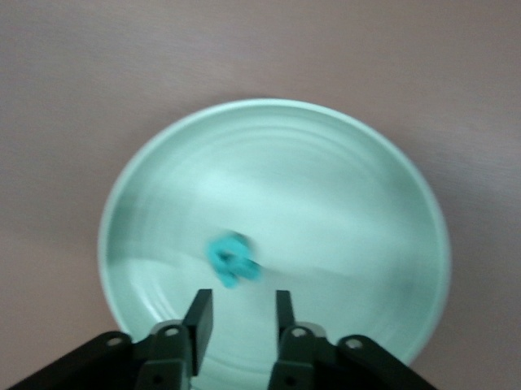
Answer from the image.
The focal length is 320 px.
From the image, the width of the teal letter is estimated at 27 mm.
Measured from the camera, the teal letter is 198 mm away.
